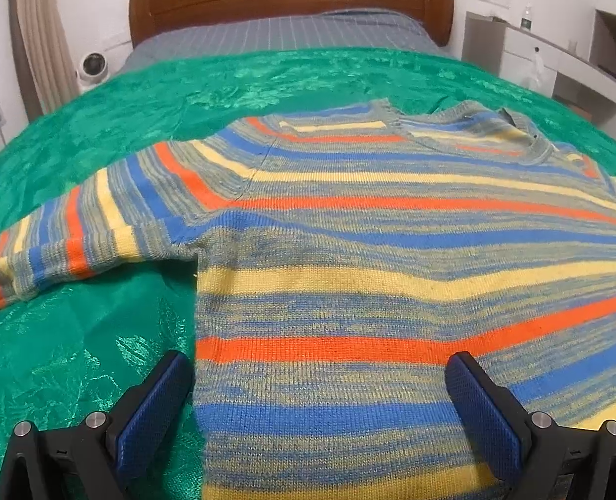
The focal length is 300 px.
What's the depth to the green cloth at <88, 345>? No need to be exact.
4 inches
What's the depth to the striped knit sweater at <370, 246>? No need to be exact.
5 inches
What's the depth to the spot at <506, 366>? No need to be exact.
3 inches
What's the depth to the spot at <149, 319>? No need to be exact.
4 inches
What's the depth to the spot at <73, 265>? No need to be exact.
4 inches
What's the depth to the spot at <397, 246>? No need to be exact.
5 inches
